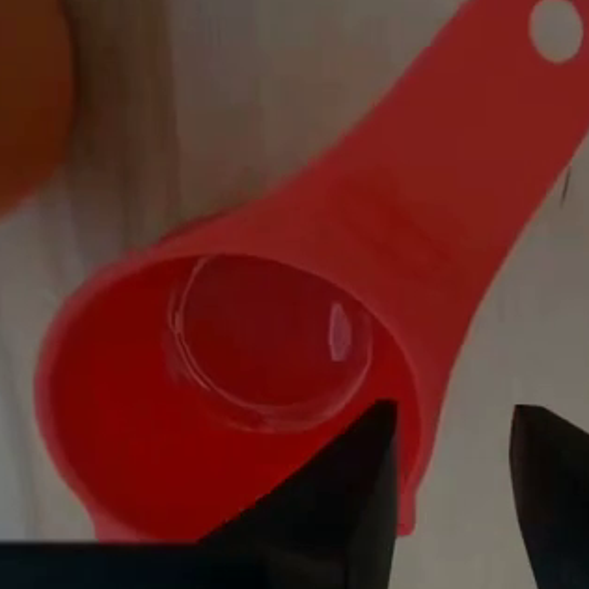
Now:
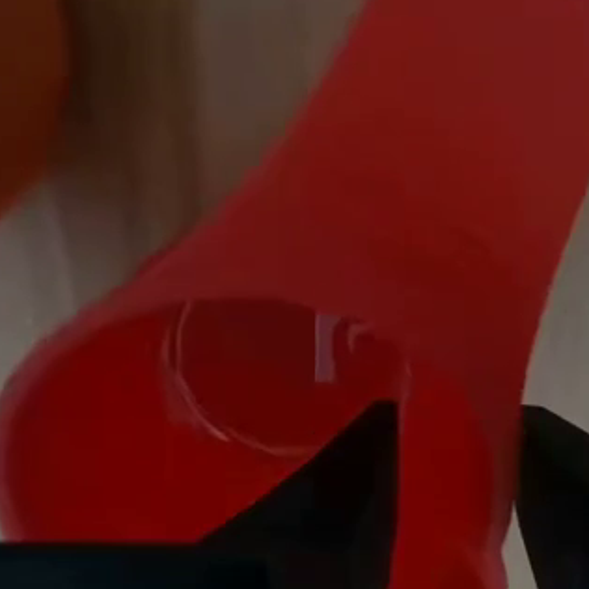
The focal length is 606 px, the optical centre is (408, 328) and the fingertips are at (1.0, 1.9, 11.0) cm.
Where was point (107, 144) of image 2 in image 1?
[108, 145]
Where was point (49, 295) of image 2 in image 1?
[62, 269]
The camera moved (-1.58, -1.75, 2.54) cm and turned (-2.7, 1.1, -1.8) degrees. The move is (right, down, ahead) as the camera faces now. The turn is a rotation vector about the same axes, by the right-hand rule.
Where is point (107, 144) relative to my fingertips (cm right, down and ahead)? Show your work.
In image 1: (108, 145)
Lens distortion: small
Corrected for the turn = (108, 145) rotated by (2.7, -1.1, 1.8) degrees = (95, 102)
Shift in y = 102 - 144 = -42 px
Pixels from centre = 102 - 328 = -226 px
Depth = (focal length · move down - pixels from centre · move ahead) / shift = (606 · (-1.75) - (-226) · 2.54) / (-42) = (-1060.5 - (-574.04)) / (-42) = -486.46 / (-42) = 11.6 cm
Right of the camera = (x - centre x) · depth / focal length = (107 - 408) · 11.6 / 606 = -5.8 cm
Down from the camera = (y - centre y) · depth / focal length = (144 - 328) · 11.6 / 606 = -3.5 cm
From the fingertips = (right, down, depth) - fingertips = (-5.8, -3.5, 11.6) - (1.0, 1.9, 11.0) = (-6.8, -5.4, 0.6) cm
Between the fingers? no
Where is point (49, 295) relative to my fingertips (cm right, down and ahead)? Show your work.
In image 1: (62, 269)
Lens distortion: small
Corrected for the turn = (62, 269) rotated by (2.7, -1.1, 1.8) degrees = (47, 228)
Shift in y = 228 - 295 = -67 px
Pixels from centre = 228 - 328 = -100 px
Depth = (focal length · move down - pixels from centre · move ahead) / shift = (606 · (-1.75) - (-100) · 2.54) / (-67) = (-1060.5 - (-254)) / (-67) = -806.5 / (-67) = 12.0 cm
Right of the camera = (x - centre x) · depth / focal length = (49 - 408) · 12.0 / 606 = -7.1 cm
Down from the camera = (y - centre y) · depth / focal length = (295 - 328) · 12.0 / 606 = -0.7 cm
From the fingertips = (right, down, depth) - fingertips = (-7.1, -0.7, 12.0) - (1.0, 1.9, 11.0) = (-8.1, -2.6, 1.0) cm
Between the fingers? no
